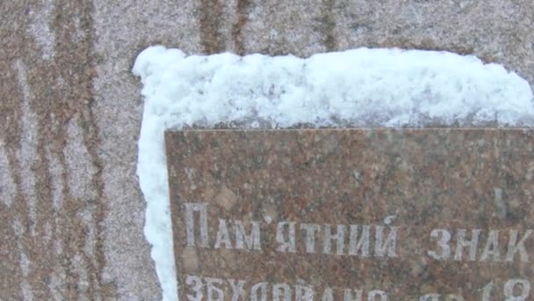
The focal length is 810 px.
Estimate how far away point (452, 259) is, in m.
0.866
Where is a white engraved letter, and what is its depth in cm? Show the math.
Location: (191, 223)
Endpoints: (195, 202), (199, 245)
Apparent size = sqrt((199 - 195)^2 + (245 - 202)^2) = 43 px
Actual size ≈ 4.8 cm
Depth = focal length * actual size / apparent size = 810 * 4.8 / 43 = 90.4 cm
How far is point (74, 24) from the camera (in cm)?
93.5
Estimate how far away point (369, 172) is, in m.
0.856
